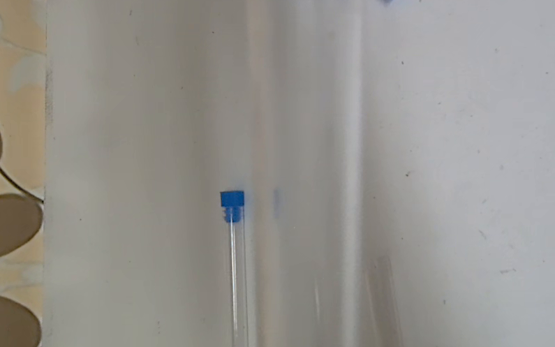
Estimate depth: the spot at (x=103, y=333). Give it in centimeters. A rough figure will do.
45

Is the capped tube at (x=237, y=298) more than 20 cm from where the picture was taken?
yes

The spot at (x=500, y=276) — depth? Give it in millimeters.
210

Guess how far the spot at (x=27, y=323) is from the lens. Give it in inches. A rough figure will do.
22

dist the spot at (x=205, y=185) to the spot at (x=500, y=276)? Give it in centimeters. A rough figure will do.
23

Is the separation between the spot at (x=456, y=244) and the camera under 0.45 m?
yes

